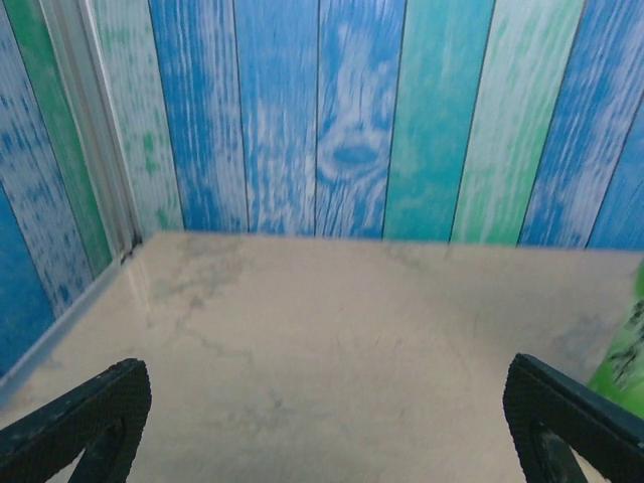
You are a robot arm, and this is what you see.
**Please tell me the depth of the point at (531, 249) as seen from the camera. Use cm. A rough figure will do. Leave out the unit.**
53

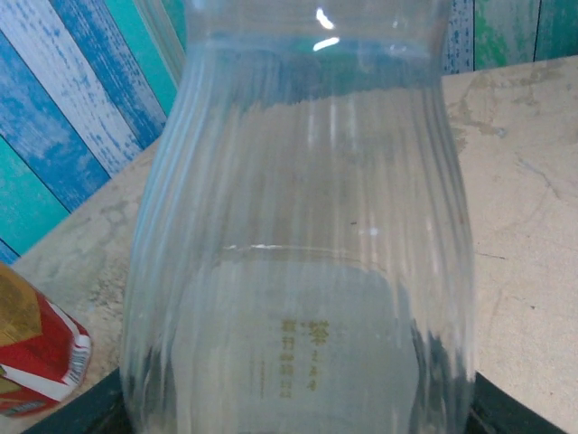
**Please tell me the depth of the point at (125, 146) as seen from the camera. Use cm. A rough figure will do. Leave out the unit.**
65

